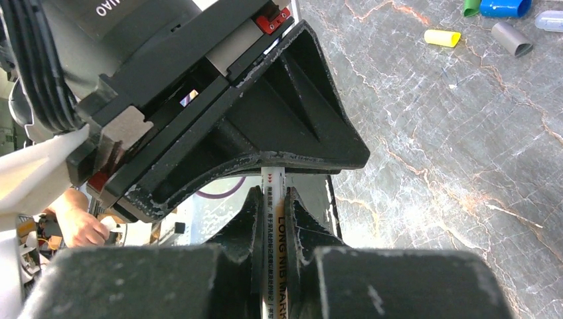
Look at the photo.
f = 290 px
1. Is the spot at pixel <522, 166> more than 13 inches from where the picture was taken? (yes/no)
No
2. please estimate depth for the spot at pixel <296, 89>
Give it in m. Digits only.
0.123
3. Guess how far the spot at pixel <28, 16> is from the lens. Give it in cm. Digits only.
8.5
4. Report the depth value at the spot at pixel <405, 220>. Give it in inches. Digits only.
10.4
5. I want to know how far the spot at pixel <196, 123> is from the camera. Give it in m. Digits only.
0.090
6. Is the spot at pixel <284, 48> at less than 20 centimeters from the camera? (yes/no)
Yes
